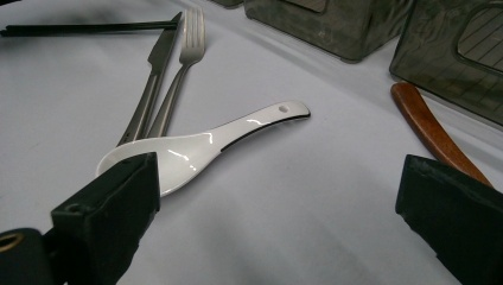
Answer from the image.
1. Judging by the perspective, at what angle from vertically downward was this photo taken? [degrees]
41°
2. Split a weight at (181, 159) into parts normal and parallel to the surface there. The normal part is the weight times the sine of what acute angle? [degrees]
79°
